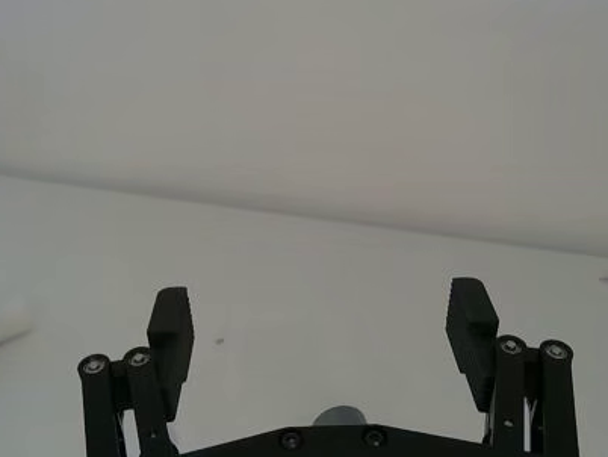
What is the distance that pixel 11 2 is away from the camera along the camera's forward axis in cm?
44.4

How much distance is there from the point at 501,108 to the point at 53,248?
1.056 ft

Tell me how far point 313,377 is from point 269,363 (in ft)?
0.09

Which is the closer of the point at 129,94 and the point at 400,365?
the point at 400,365

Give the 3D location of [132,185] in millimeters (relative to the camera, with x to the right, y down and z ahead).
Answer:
(-146, -37, 506)

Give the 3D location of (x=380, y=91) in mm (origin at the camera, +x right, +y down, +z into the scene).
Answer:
(52, -94, 409)

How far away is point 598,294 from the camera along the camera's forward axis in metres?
0.39

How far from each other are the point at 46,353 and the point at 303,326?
147mm

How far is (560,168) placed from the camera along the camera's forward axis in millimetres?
401

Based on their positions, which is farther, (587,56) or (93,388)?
(587,56)

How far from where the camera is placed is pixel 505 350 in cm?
14.4

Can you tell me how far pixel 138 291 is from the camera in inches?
14.91

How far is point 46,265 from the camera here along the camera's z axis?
1.314ft

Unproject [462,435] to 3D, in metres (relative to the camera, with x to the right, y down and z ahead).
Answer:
(0.079, 0.104, 0.297)

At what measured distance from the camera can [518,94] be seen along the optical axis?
38.5cm

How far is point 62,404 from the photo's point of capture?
301 millimetres

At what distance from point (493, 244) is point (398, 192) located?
0.08 metres

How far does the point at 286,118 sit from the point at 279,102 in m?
0.01

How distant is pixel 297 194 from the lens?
1.544ft

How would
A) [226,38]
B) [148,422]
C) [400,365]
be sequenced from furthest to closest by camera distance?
1. [226,38]
2. [400,365]
3. [148,422]

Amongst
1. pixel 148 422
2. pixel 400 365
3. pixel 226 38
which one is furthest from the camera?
pixel 226 38

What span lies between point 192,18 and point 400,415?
0.30 m
